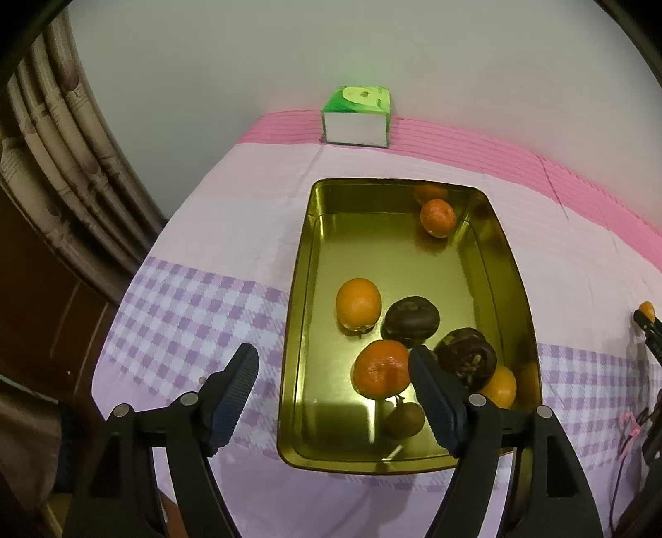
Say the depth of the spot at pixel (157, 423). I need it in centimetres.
Approximately 5.9 cm.

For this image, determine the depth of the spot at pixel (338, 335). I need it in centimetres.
The spot at pixel (338, 335) sits about 20.0 cm away.

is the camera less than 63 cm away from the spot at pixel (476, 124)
yes

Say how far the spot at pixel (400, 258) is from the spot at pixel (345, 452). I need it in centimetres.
Around 17.5 cm.

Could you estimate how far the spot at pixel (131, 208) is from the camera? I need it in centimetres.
Looks like 74.7 cm.

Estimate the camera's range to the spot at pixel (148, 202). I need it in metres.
0.813 m, roughly.

